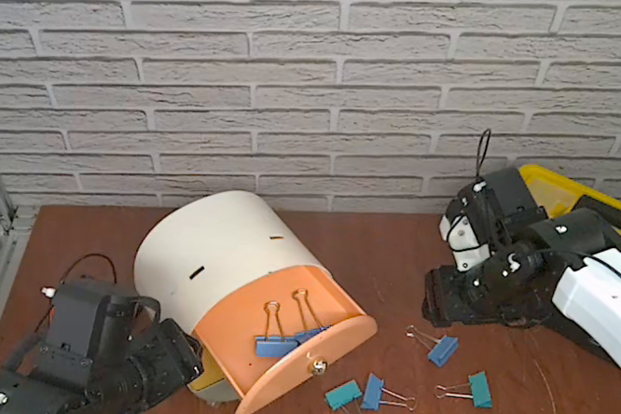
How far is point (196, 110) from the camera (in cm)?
110.6
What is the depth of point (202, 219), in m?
0.900
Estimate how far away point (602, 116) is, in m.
1.112
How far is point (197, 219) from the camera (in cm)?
90.3
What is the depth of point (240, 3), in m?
0.960
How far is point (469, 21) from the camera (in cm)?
98.6
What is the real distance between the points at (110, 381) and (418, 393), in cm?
54.9
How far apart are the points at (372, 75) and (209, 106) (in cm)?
26.7
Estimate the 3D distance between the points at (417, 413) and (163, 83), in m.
0.641
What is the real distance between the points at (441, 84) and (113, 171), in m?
0.582
